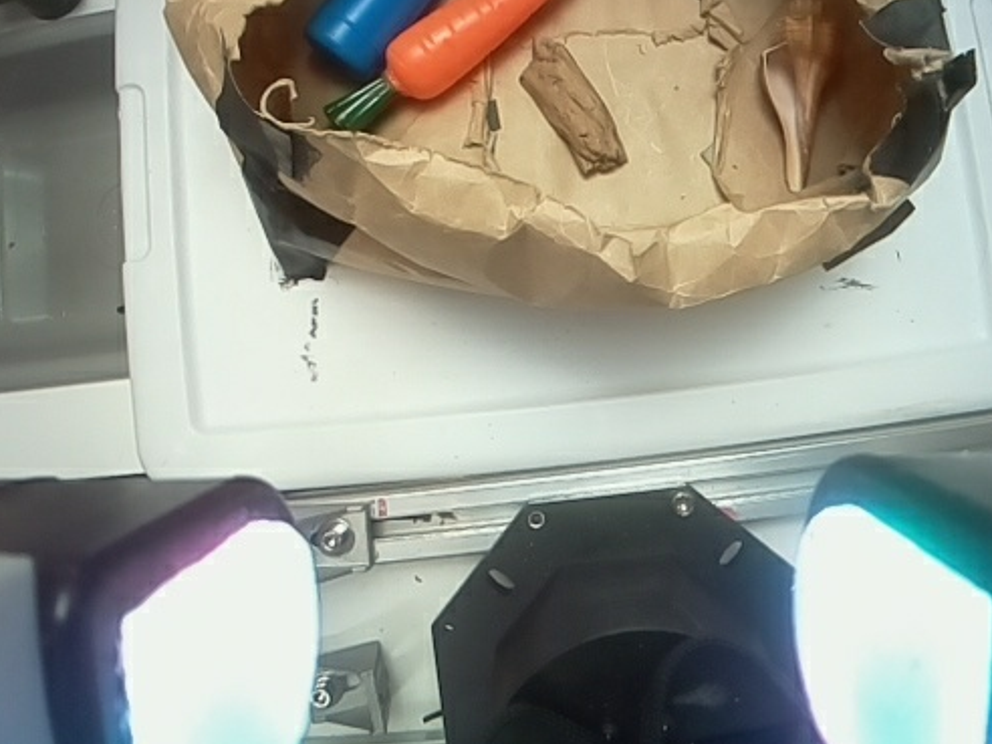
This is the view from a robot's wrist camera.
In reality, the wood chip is 2.6 cm wide.
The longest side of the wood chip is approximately 6.5 cm.
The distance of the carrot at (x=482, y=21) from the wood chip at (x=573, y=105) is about 5.3 cm.
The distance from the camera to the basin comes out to 30.2 cm.
